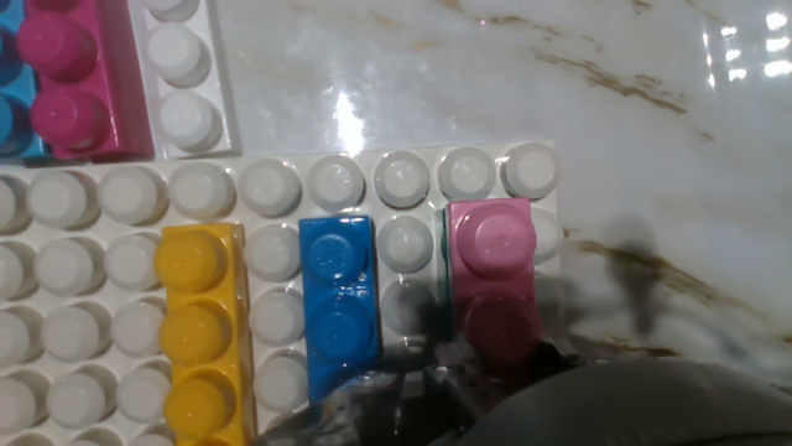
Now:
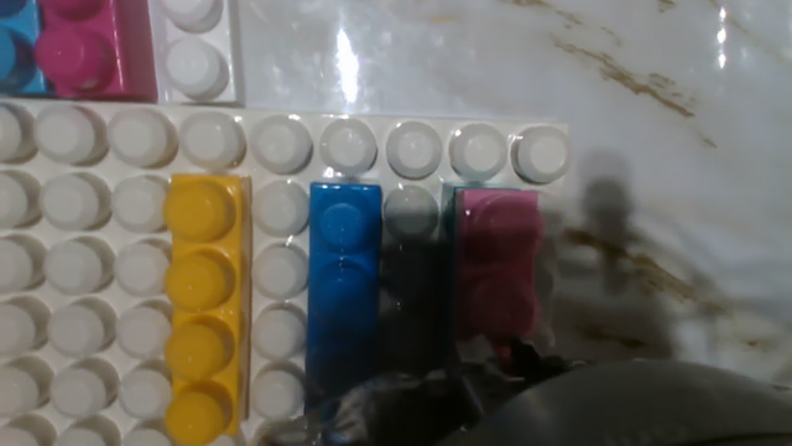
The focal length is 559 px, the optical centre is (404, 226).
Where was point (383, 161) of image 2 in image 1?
[372, 194]
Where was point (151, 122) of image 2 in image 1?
[141, 178]
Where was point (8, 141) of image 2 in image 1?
[4, 212]
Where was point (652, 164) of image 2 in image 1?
[652, 165]
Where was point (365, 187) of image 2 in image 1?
[354, 218]
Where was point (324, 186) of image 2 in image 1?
[312, 222]
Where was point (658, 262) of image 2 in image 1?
[674, 265]
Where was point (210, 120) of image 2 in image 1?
[199, 171]
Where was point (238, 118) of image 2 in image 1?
[228, 168]
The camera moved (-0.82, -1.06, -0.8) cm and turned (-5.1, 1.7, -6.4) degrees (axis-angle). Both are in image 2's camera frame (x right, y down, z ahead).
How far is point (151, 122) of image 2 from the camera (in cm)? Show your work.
Same point in image 1: (141, 178)
Lens distortion: small
With the camera's turn undone = (141, 178) rotated by (5.1, -1.7, 6.4) degrees = (127, 95)
Shift in y = 95 - 122 = -27 px
Pixels from centre = 95 - 226 = -131 px
Depth = (focal length * move down - pixels from centre * move ahead) / shift = (559 * (-1.06) - (-131) * (-0.8)) / (-27) = (-592.54 - 104.8) / (-27) = -697.34 / (-27) = 25.8 cm
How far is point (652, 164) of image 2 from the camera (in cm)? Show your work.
Same point in image 1: (652, 165)
Lens distortion: small
With the camera's turn undone = (652, 165) rotated by (5.1, -1.7, 6.4) degrees = (643, 143)
Shift in y = 143 - 164 = -21 px
Pixels from centre = 143 - 226 = -83 px
Depth = (focal length * move down - pixels from centre * move ahead) / shift = (559 * (-1.06) - (-83) * (-0.8)) / (-21) = (-592.54 - 66.4) / (-21) = -658.94 / (-21) = 31.4 cm
